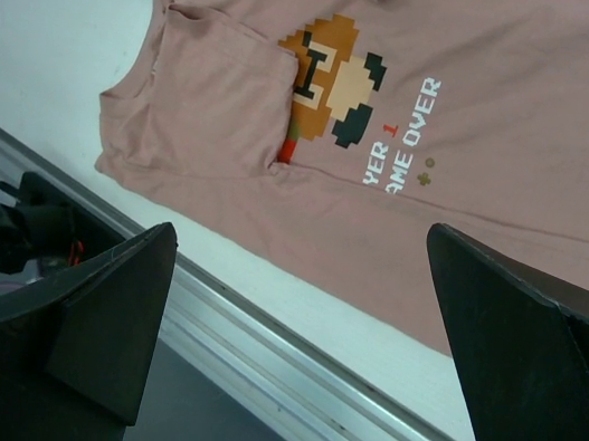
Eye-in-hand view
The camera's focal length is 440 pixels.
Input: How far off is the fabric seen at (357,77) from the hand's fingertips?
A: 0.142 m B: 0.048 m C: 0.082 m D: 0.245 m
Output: D
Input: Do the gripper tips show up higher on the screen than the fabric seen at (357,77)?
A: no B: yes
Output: A
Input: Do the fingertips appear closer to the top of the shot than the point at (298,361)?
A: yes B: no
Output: A
